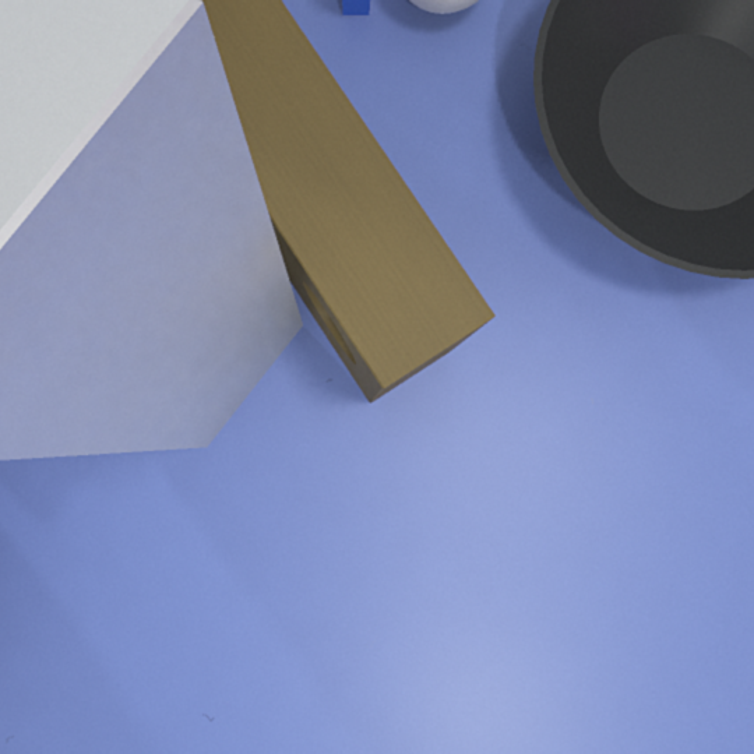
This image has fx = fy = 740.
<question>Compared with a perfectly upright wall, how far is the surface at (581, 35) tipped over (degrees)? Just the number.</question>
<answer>44</answer>
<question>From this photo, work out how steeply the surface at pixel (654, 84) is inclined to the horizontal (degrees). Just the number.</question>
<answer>0</answer>
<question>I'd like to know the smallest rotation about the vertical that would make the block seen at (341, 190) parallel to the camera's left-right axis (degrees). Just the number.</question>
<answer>57</answer>
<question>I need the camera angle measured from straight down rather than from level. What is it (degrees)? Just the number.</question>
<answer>6</answer>
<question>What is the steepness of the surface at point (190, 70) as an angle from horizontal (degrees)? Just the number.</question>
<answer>90</answer>
